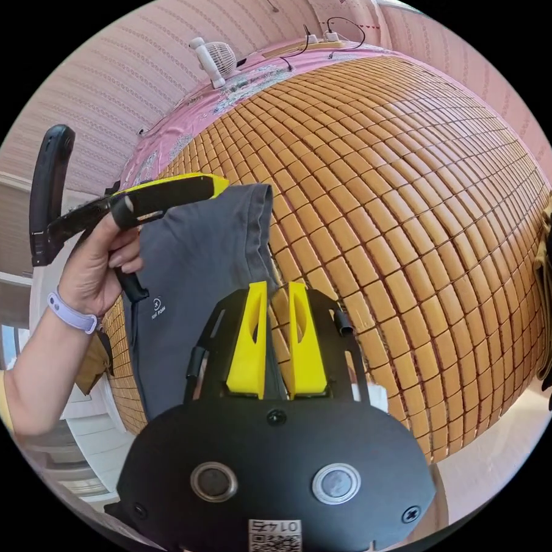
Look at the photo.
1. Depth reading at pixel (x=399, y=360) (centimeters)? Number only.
13.5
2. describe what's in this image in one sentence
A fisheye view over a black gripper with yellow fingers shows a folded dark gray garment on a tan tiled mat, with a hand wearing a pale wristband holding another black and yellow device on the left and a small white fan at the back.
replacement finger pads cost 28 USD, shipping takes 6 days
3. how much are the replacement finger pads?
28 USD
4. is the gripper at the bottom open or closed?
It's open slightly, with a gap between the yellow fingers.
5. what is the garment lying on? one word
Mat
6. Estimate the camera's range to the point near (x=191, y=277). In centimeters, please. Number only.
27.3
